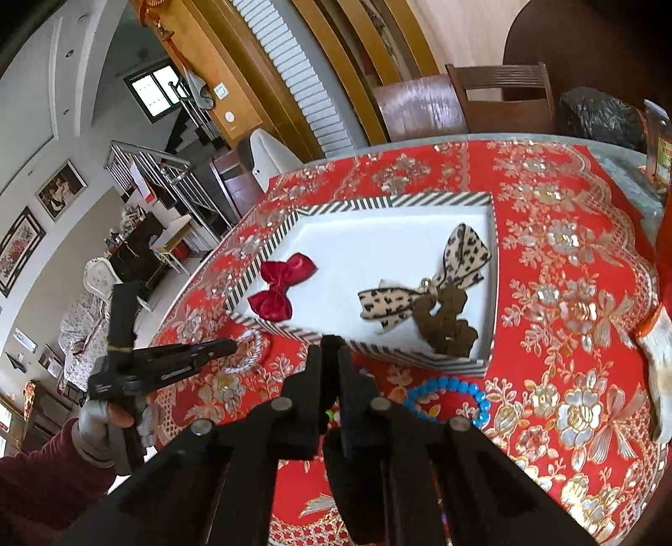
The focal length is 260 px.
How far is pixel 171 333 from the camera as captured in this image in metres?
0.449

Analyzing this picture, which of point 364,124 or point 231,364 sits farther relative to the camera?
point 364,124

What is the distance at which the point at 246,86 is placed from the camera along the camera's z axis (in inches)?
36.73

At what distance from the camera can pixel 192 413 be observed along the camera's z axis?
0.285 m

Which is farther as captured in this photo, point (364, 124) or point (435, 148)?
point (364, 124)

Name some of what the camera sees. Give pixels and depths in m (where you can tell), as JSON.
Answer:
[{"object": "striped box", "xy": [370, 203], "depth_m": 0.369}, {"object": "grey beaded bracelet", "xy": [252, 353]}, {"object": "blue bead bracelet", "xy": [454, 389]}, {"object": "red bow", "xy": [279, 290], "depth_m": 0.348}, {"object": "leopard-print bow", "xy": [424, 290], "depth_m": 0.236}]

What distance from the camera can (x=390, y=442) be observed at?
63 millimetres

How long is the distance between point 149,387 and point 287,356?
0.520 ft

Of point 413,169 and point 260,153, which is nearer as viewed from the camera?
point 413,169

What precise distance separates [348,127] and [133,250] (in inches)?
125.83

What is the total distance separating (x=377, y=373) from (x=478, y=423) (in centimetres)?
10.6

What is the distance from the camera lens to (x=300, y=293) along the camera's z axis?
1.135ft

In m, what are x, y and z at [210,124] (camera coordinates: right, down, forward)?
(-1.700, -2.434, 3.002)

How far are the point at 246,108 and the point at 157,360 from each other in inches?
52.51

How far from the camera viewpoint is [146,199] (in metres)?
2.584

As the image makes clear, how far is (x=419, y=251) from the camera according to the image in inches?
11.79

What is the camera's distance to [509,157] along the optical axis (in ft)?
1.143

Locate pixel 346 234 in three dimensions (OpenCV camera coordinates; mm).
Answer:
(33, -82, 389)
